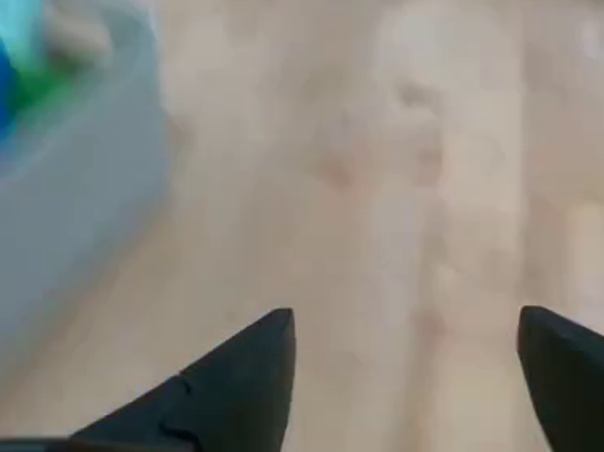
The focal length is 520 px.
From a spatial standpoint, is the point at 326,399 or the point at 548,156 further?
the point at 548,156

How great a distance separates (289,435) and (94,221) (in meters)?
0.122

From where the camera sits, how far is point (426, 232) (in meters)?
0.264

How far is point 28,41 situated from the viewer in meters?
0.249

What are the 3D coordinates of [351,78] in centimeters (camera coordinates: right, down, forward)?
(3.4, -9.8, 34.4)

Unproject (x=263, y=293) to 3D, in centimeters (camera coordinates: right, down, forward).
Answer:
(-1.7, 3.1, 24.2)

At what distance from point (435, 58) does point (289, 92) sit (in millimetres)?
111

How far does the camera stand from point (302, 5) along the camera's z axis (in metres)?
0.399

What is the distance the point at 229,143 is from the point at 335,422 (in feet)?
0.550

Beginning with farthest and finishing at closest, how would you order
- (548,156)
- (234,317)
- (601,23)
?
(601,23) → (548,156) → (234,317)

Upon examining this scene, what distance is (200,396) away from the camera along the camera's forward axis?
0.070 meters

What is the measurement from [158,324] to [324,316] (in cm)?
7.2

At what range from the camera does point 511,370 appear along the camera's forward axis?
217 mm

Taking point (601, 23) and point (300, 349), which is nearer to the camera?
point (300, 349)

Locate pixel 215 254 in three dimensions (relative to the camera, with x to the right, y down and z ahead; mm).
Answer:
(-41, 14, 255)

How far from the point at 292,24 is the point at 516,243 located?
0.230 m

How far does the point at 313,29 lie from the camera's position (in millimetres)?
379

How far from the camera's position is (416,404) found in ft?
0.683

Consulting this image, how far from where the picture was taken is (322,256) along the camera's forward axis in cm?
25.5

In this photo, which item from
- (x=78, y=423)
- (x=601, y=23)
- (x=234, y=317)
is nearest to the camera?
(x=78, y=423)

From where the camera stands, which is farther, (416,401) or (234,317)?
(234,317)

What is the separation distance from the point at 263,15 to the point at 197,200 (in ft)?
0.599

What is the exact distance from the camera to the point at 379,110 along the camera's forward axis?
0.325 m
